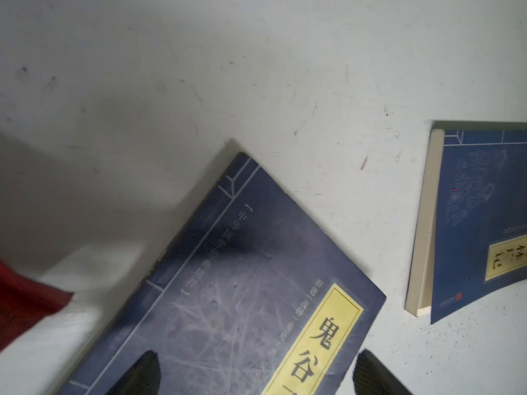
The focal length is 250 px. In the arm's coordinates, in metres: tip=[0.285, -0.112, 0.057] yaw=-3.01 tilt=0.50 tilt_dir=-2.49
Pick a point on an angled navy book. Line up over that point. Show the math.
Angled navy book: pixel (228, 310)
Where the gripper would land: (224, 310)
Gap right in the image: about 0.002 m
Gap up in the image: about 0.000 m
Image right, in the arm's axes = (cos(yaw), sin(yaw)) = (cos(-3.01), sin(-3.01)) = (-0.991, -0.131)
Image up, in the arm's axes = (-sin(yaw), cos(yaw)) = (0.131, -0.991)
Move = gap right * image right + gap up * image up = 0.002 * (-0.991, -0.131) + 0.000 * (0.131, -0.991) = (-0.002, 0.000) m
Goal = tip + move = (0.285, -0.112) + (-0.002, 0.000) = (0.283, -0.112) m
Distance to move = sqrt((-0.002)^2 + 0.000^2) = 0.002 m
Lined up before the move (within 0.02 m)? 0.002 < 0.02, so yes
